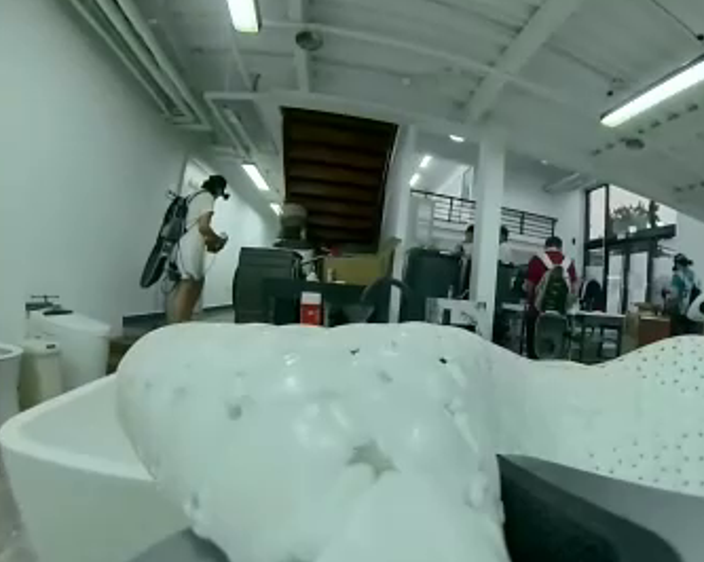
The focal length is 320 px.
Of the surface at (290, 195) and the surface at (631, 94), the one nearer the lens is the surface at (631, 94).
From the surface at (174, 288) to the surface at (322, 58) it is 2.5 m.
The surface at (174, 288) is at a depth of 3.1 m.
Measured in 3D, the distance from the surface at (485, 153) to the surface at (557, 326) is 2.0 m.
From the surface at (491, 298) to the surface at (290, 195) it is 2.9 m.
